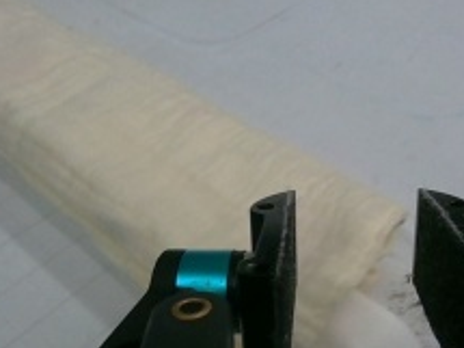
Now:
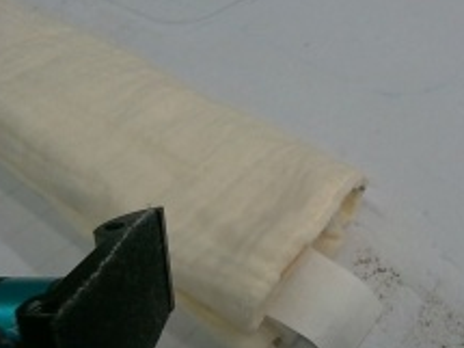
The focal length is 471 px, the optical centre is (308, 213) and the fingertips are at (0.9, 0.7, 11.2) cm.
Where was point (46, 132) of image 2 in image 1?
[94, 162]
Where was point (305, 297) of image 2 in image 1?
[344, 339]
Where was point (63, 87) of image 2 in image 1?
[110, 114]
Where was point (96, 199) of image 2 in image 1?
[140, 233]
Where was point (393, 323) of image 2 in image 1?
out of view
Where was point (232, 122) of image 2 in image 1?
[270, 153]
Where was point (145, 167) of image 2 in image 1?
[190, 204]
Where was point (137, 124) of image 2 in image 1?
[181, 156]
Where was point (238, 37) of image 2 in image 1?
[269, 58]
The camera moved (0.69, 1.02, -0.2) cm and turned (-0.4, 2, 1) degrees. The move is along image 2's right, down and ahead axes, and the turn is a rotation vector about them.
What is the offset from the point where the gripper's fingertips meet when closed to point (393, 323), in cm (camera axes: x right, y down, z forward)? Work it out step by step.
Same point in image 1: out of view, so can't triangulate
Depth ≈ 15.5 cm
Right of the camera = (x − centre x) × depth ÷ focal length = (393 − 308) × 15.5 ÷ 471 = 2.8 cm
Down from the camera = (y − centre y) × depth ÷ focal length = (323 − 213) × 15.5 ÷ 471 = 3.6 cm
Offset = (right, down, depth) − fingertips = (2.8, 3.6, 15.5) − (0.9, 0.7, 11.2) = (1.9, 2.9, 4.3) cm
If I closed now, would that point be between the fingertips? no
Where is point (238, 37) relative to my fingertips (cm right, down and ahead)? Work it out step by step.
Same point in image 1: (269, 58)
Lens distortion: small
With the camera's turn undone = (269, 58) rotated by (0.4, -2, -1) degrees = (250, 55)
Disparity in y = 55 − 37 = 18 px
Pixels from centre = 55 − 213 = -158 px
Depth = (focal length × move down − pixels from centre × move ahead) ÷ disparity = (471 × 1.02 − (-158) × (-0.2)) ÷ 18 = (480.42 − 31.6) ÷ 18 = 448.82 ÷ 18 = 24.9 cm
Right of the camera = (x − centre x) × depth ÷ focal length = (238 − 308) × 24.9 ÷ 471 = -3.7 cm
Down from the camera = (y − centre y) × depth ÷ focal length = (37 − 213) × 24.9 ÷ 471 = -9.3 cm
Offset = (right, down, depth) − fingertips = (-3.7, -9.3, 24.9) − (0.9, 0.7, 11.2) = (-4.6, -10.0, 13.7) cm
If I closed now, would that point be between the fingertips? no
